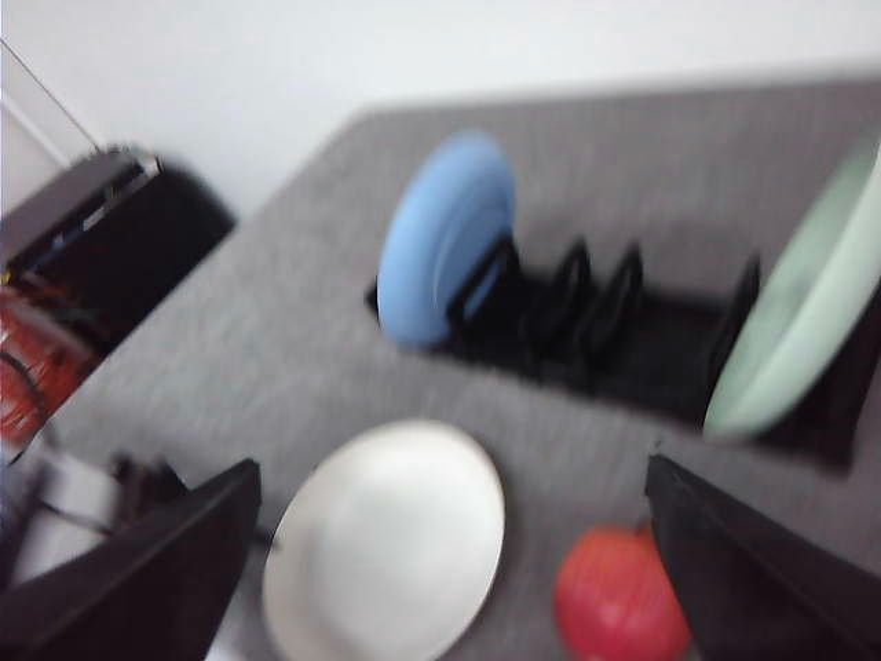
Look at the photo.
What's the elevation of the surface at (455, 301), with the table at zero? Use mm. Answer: 72
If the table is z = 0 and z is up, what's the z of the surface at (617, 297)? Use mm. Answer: 45
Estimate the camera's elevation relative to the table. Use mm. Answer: 409
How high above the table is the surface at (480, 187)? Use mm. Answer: 148
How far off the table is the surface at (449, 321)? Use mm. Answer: 61
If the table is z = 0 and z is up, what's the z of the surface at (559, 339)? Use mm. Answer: 16
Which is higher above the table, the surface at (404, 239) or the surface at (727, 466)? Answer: surface at (404, 239)
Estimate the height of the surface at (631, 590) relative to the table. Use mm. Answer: 68
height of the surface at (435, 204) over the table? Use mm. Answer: 171
